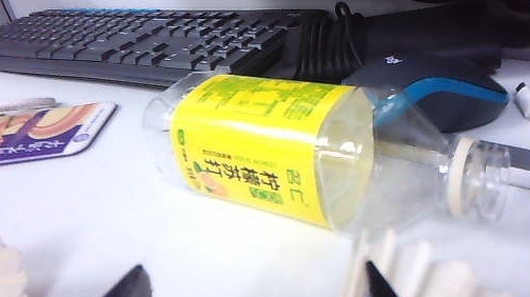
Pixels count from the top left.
Which way should the end effector shift to line up with the keyboard at (140, 46), left or right? Left.
Say whether the yellow-labelled bottle at (346, 158) is less than 23 cm from the pincer tips. Answer yes or no. Yes.
Sideways distance, fingertips to the yellow label at (242, 132)? In centimeters, please. Left: 2.1 cm.
